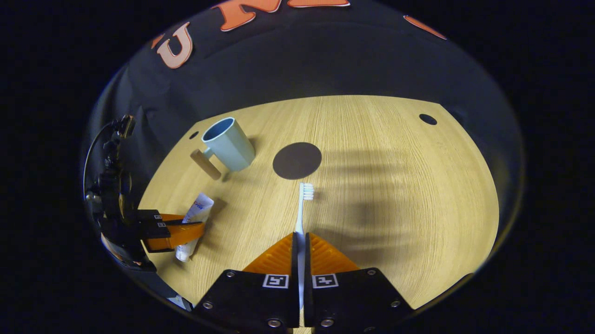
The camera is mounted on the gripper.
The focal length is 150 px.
Between the dark round coaster @ 298,158 and the wooden handle @ 197,156, the nearer to the camera turns out to be the wooden handle.
The dark round coaster @ 298,158 is approximately 8.9 centimetres in width.
The direct distance between the dark round coaster @ 298,158 and the wooden handle @ 197,156 works out to 18.0 centimetres.
